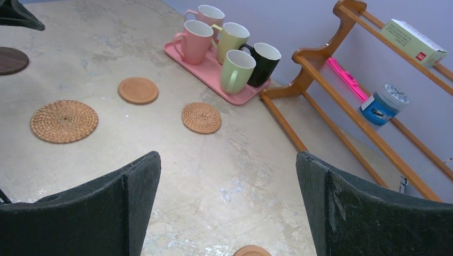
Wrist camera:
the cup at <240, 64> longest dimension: 5 inches
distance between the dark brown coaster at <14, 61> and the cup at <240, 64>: 20 inches
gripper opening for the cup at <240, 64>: 3 inches
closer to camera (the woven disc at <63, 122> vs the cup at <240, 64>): The woven disc
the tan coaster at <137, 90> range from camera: 22 inches
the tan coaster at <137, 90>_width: 4 inches
